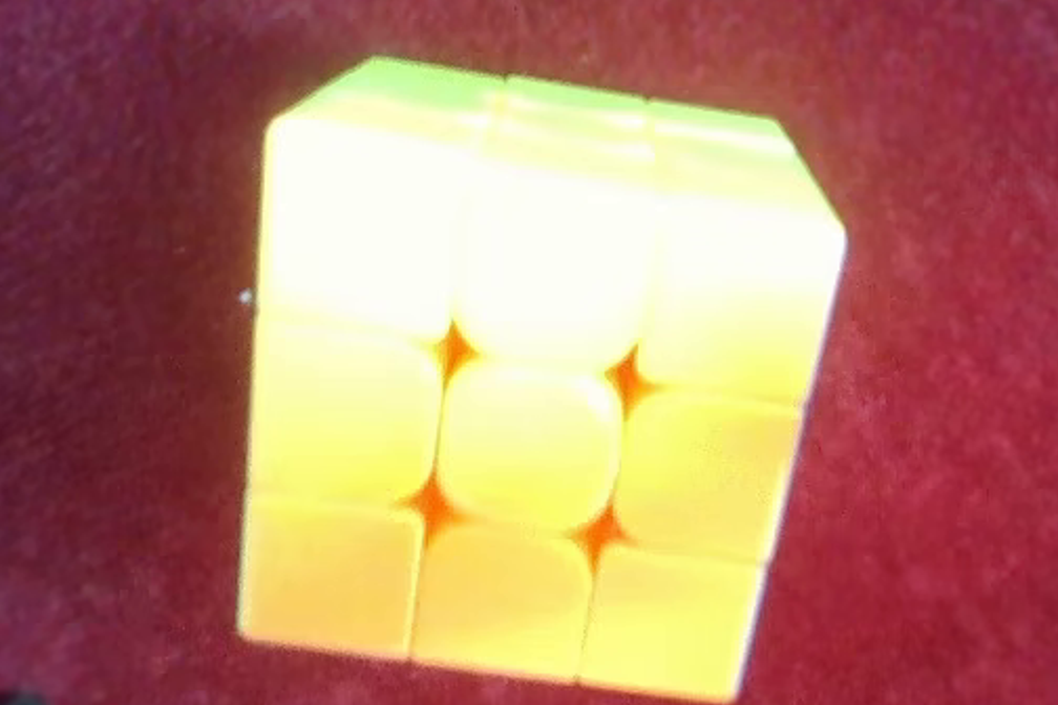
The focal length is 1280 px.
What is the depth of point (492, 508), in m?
0.140
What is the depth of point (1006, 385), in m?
0.195
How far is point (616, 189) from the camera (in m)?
0.127
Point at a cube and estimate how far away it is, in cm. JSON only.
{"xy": [534, 372], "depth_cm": 13.4}
